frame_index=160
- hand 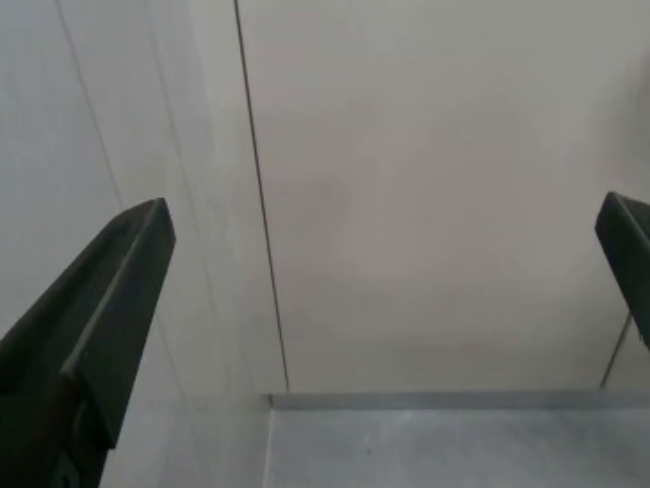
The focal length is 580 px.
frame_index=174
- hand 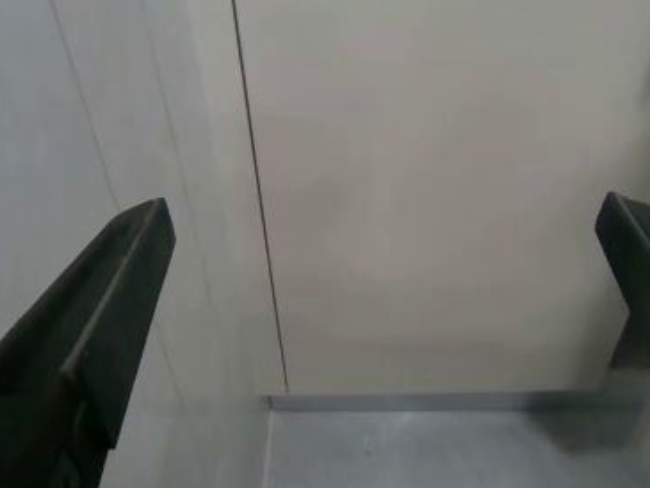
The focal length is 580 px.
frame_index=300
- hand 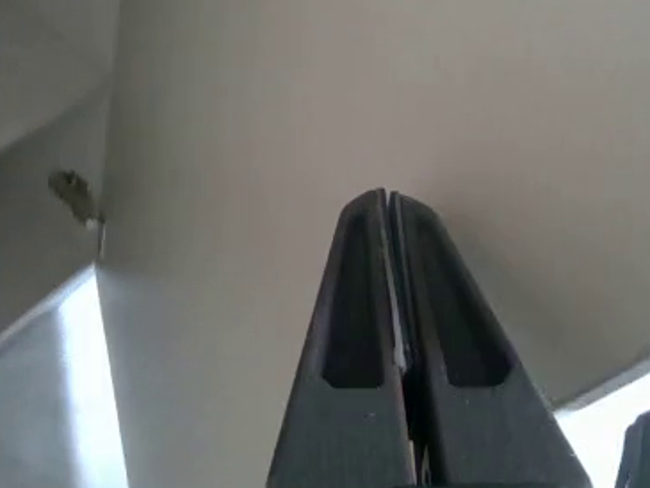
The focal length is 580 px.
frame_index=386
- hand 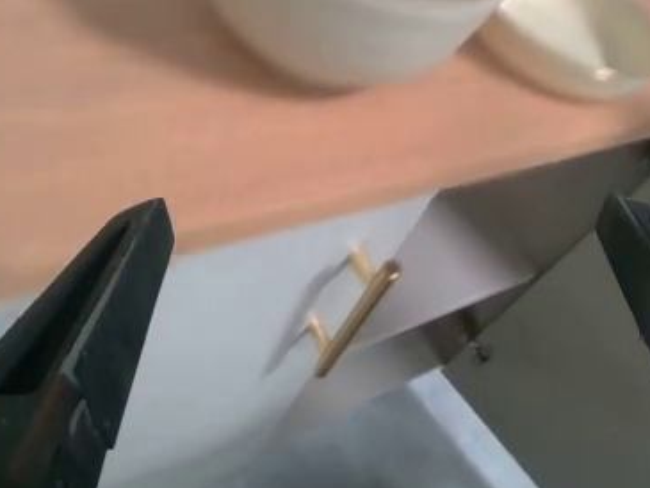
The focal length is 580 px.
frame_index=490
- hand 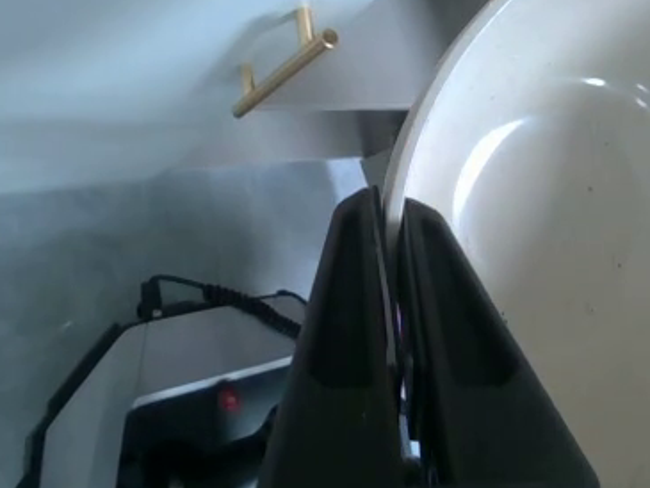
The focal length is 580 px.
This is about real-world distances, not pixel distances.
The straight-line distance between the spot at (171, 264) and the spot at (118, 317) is 0.11 m.
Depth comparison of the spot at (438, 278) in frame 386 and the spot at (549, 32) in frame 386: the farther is the spot at (438, 278) in frame 386.
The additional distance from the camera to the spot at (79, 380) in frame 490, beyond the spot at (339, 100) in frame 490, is 0.19 m.
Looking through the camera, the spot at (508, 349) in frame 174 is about 0.65 m away.
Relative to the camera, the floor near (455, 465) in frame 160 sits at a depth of 0.74 m.
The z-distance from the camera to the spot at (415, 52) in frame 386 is 0.21 m.
